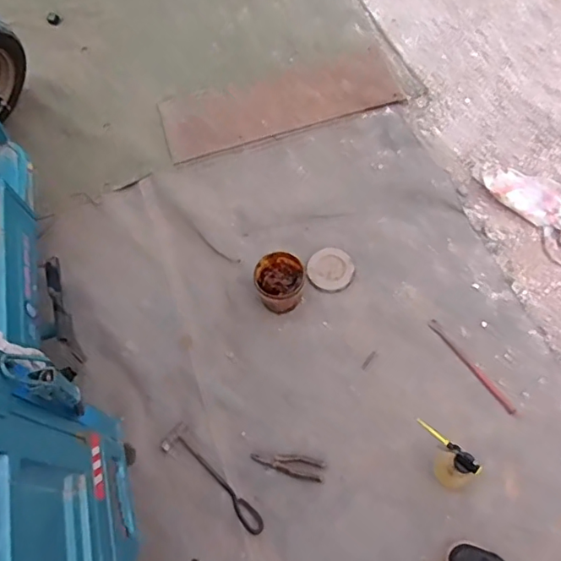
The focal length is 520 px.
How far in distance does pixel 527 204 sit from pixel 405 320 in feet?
1.50

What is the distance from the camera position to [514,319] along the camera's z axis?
1.30 meters

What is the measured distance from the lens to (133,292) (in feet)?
4.53

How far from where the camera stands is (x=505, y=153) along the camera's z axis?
1.51 meters

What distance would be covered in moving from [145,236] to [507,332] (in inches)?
38.37

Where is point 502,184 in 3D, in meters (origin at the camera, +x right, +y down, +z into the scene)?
(0.591, -0.255, 1.395)

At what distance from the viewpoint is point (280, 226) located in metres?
1.41

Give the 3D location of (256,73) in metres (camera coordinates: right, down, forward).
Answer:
(-0.079, -0.680, 1.715)

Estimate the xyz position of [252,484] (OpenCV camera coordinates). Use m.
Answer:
(-0.063, 0.451, 1.157)

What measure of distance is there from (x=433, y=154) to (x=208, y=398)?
0.96m

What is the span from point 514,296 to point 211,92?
1.09 meters

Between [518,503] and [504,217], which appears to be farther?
[504,217]

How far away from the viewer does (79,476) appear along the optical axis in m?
0.68

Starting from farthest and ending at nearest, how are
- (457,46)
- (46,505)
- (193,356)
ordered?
(457,46), (193,356), (46,505)

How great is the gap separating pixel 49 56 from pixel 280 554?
1.67 meters

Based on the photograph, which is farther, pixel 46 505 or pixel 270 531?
pixel 270 531

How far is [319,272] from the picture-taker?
4.492ft

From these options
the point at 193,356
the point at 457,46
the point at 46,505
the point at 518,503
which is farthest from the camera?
the point at 457,46

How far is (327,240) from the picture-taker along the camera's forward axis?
140.3cm

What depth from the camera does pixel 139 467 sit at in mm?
1186

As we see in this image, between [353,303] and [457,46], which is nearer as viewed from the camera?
[353,303]

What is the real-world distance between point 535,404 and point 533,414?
0.02 meters

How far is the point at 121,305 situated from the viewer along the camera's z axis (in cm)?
136.6
